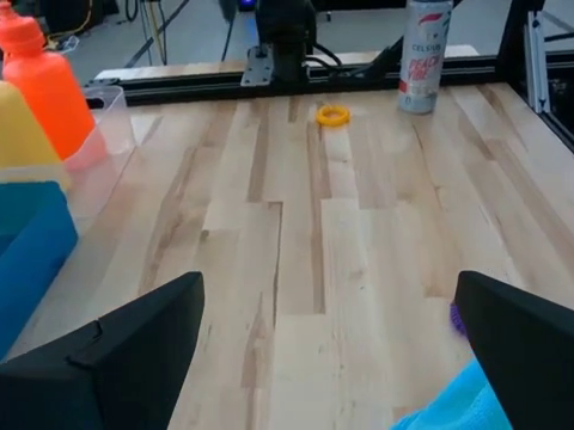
| the teal cloth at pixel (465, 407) distance from fingertips | 7.4 inches |
